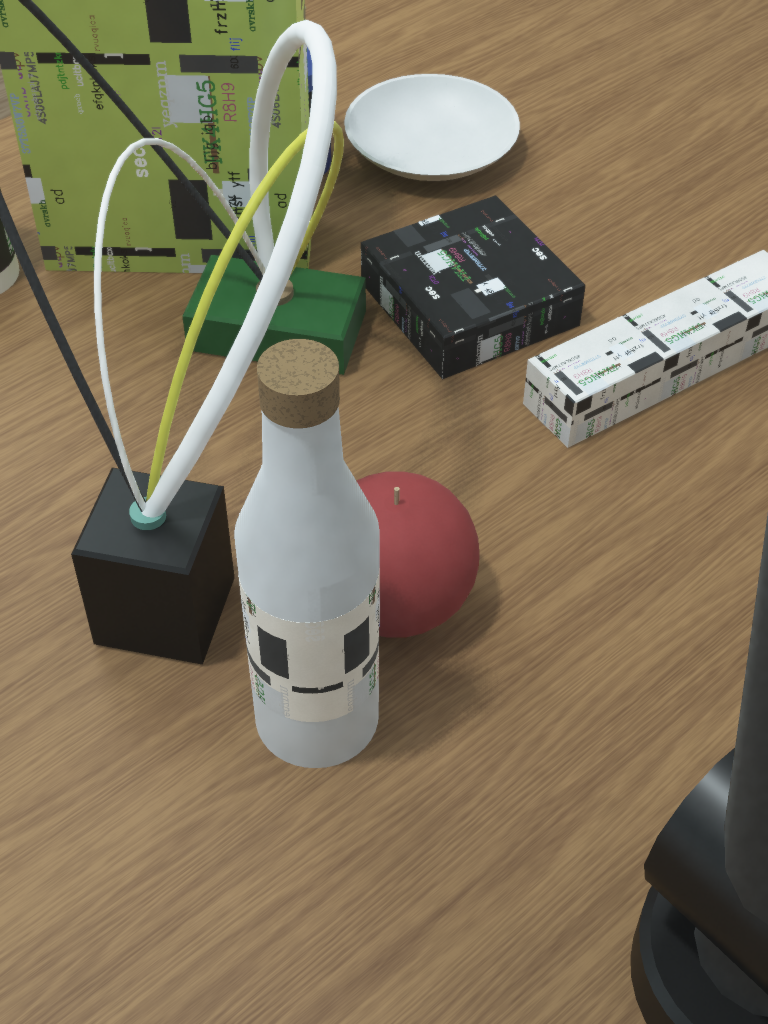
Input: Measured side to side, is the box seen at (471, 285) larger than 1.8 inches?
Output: Yes
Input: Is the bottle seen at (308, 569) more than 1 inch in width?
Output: Yes
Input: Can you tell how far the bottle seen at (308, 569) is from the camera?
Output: Its depth is about 22.4 inches.
